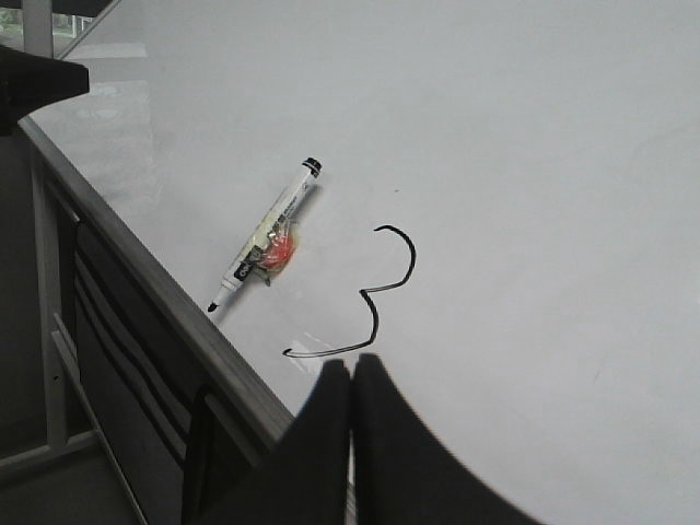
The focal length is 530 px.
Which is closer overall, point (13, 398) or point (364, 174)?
point (364, 174)

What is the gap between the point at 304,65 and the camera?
20.66 inches

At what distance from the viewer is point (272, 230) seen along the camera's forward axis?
0.403 metres

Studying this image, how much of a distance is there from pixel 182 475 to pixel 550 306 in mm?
395

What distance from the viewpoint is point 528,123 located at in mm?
370

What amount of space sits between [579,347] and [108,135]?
56.9 centimetres

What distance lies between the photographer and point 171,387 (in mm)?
490

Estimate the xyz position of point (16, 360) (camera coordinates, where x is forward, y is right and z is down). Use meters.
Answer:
(0.985, -0.615, 0.199)

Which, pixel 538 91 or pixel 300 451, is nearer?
pixel 300 451

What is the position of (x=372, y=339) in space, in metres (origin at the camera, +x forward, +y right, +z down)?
(0.344, 0.012, 0.057)

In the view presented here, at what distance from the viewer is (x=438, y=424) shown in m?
0.300

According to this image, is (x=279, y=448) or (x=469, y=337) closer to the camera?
(x=279, y=448)

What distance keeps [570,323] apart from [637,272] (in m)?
0.044

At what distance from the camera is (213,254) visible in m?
0.452

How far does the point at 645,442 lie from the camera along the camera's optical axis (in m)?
0.253

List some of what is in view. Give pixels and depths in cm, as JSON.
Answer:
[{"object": "marker pen", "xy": [265, 236], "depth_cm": 40.1}, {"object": "whiteboard", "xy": [525, 197], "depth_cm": 34.4}]

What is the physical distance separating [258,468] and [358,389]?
2.7cm

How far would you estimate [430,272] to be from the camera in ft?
1.144
